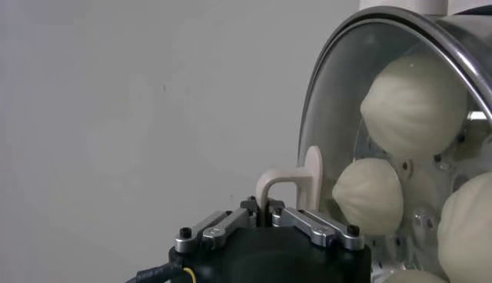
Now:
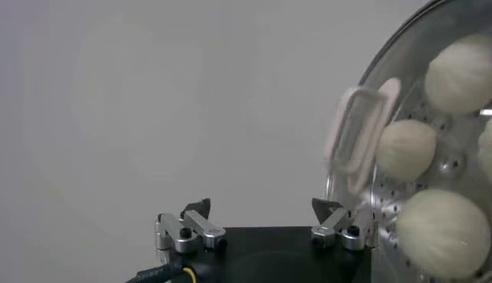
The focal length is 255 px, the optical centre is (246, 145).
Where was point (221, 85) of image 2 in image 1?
[173, 137]
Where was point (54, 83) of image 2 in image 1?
[2, 186]
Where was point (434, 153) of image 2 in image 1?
[403, 201]
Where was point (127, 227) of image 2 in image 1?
out of view
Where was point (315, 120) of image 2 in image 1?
[284, 143]
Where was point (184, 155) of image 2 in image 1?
[159, 219]
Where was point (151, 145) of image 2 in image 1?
[121, 219]
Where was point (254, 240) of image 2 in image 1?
on the gripper
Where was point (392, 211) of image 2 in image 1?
[378, 266]
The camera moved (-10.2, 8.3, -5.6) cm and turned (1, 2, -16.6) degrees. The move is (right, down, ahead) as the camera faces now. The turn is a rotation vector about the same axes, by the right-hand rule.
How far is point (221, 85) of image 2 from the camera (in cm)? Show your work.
Same point in image 1: (173, 137)
Lens distortion: small
Without the rotation = (173, 137) rotated by (-1, -2, 16.6) degrees = (168, 119)
Shift in x = 168 - 221 = -53 px
Pixels from centre = 168 - 246 = -78 px
Depth = (focal length * move right - pixels from centre * move ahead) / shift = (255 * (-10.2) - (-78) * (-5.6)) / (-53) = (-2601 - 436.8) / (-53) = -3037.8 / (-53) = 57.3 cm
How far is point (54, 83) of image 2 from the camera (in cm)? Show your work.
Same point in image 1: (2, 186)
Lens distortion: small
Without the rotation = (2, 186) rotated by (-1, -2, 16.6) degrees = (-18, 117)
Shift in x = -18 - 54 = -72 px
Pixels from centre = -18 - 246 = -264 px
Depth = (focal length * move right - pixels from centre * move ahead) / shift = (255 * (-10.2) - (-264) * (-5.6)) / (-72) = (-2601 - 1478.4) / (-72) = -4079.4 / (-72) = 56.7 cm
